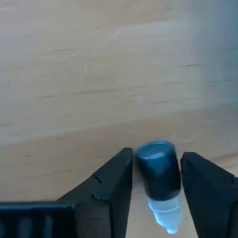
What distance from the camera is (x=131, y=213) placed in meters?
0.12

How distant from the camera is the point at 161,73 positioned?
0.343 ft

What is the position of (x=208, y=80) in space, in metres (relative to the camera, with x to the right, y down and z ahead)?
(0.047, -0.020, 0.108)

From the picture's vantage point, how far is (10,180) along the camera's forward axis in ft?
0.35

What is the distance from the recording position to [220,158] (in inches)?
4.66

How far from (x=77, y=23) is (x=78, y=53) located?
0.01 meters

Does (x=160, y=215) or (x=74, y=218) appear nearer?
(x=74, y=218)

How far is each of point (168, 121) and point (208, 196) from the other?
1.85 inches

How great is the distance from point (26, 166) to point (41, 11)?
0.07 m

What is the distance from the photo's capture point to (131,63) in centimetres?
10.2

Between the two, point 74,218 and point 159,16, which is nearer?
point 74,218

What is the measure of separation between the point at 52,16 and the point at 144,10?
0.133 ft

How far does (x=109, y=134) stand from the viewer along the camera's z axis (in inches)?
4.23

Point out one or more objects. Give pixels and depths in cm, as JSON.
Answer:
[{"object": "small dark bottle", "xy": [158, 173], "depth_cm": 10.2}]

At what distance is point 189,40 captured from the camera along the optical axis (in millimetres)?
103

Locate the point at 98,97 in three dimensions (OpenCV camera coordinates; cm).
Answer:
(-0.9, -1.1, 10.3)

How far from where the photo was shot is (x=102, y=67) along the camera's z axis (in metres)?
0.10
